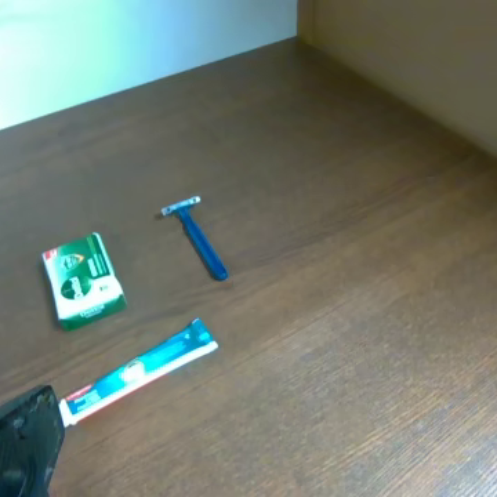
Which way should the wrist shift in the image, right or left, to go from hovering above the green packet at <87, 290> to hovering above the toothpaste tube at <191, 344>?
right

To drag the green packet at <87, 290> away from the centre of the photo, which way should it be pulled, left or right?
left

